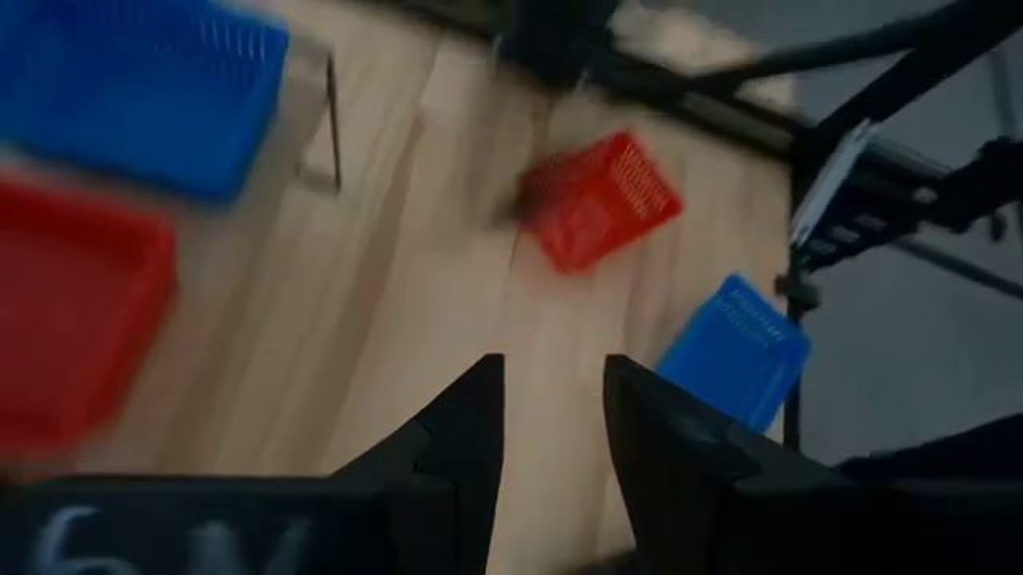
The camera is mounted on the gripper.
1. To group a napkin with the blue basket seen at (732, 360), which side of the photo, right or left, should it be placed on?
right
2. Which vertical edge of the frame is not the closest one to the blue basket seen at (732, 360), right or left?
left
